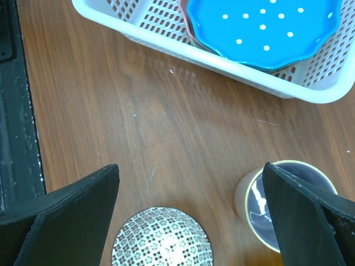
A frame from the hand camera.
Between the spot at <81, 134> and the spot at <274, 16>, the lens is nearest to the spot at <274, 16>.
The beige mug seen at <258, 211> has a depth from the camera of 32.8 cm.
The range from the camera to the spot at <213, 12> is 34.4 cm.
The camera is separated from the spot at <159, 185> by 35.5 cm.
